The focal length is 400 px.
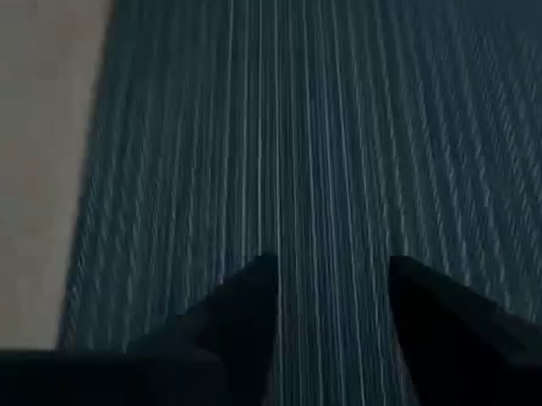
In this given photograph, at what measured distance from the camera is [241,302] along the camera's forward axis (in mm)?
76

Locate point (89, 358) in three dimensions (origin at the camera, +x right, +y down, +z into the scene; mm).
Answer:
(-16, 14, 36)

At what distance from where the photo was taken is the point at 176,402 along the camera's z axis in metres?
0.04

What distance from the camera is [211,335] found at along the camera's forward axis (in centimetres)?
6.3

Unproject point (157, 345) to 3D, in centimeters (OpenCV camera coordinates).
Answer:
(-1.7, 2.1, 5.9)

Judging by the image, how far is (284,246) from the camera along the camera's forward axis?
0.15 metres

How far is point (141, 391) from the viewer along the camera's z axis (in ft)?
0.11

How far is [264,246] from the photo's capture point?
0.15 metres

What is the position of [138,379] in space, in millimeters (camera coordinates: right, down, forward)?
(-11, 15, 34)

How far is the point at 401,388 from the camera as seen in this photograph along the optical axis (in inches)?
4.94

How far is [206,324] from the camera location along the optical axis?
66 mm

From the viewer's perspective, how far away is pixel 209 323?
0.217 ft
